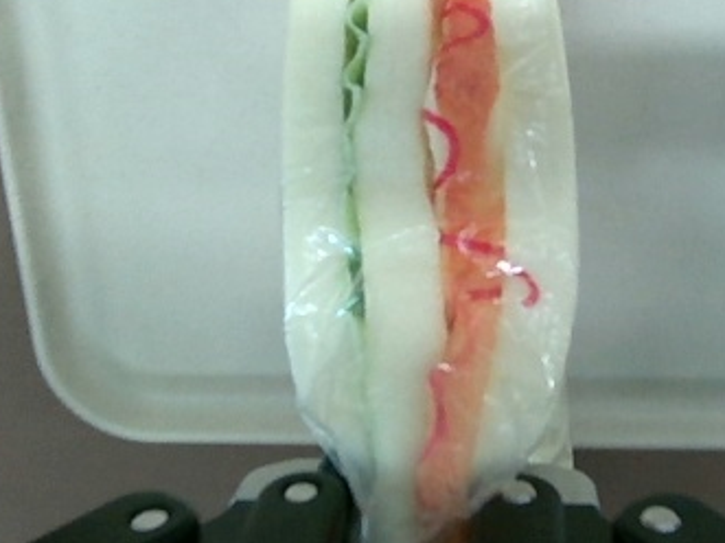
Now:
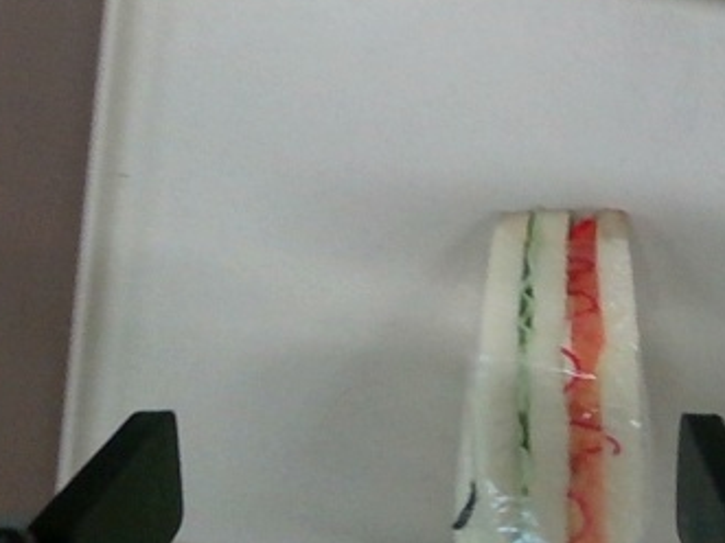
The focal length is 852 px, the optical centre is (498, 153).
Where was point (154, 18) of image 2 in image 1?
out of view
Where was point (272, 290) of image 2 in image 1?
[236, 45]
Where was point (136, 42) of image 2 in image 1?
out of view
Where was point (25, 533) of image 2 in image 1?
on the gripper
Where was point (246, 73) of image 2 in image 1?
out of view
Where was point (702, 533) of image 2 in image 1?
on the gripper
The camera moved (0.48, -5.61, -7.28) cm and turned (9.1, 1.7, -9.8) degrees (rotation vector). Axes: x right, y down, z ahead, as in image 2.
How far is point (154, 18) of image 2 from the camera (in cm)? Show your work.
In image 1: out of view, so can't triangulate
Depth by eye ~ 30.5 cm
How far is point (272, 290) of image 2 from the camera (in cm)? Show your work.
In image 1: (236, 45)
Lens distortion: small
With the camera's turn undone = (236, 45) rotated by (-9.1, -1.7, 9.8) degrees = (222, 135)
Parallax in y = 135 - 290 = -155 px
Pixels from centre = 135 - 153 = -18 px
Depth = (focal length * move down - pixels from centre * move ahead) / parallax = (852 * (-5.61) - (-18) * (-7.28)) / (-155) = (-4779.72 - 131.04) / (-155) = -4910.76 / (-155) = 31.7 cm
